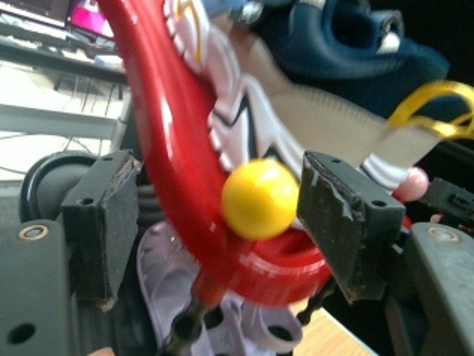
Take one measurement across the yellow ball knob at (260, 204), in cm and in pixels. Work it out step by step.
Real size ≈ 3.3 cm
Endpoints: (260, 158), (260, 239)
Size in the image = 239 - 158 = 81 px
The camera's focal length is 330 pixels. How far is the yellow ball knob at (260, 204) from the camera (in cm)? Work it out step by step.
Distance = focal length × real size / size in the image = 330 × 3.3 / 81 = 13.4 cm
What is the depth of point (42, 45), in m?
1.29
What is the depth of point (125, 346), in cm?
28.6
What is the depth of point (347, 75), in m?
0.15
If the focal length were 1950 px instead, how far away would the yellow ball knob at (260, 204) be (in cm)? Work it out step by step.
Distance = focal length × real size / size in the image = 1950 × 3.3 / 81 = 79.4 cm
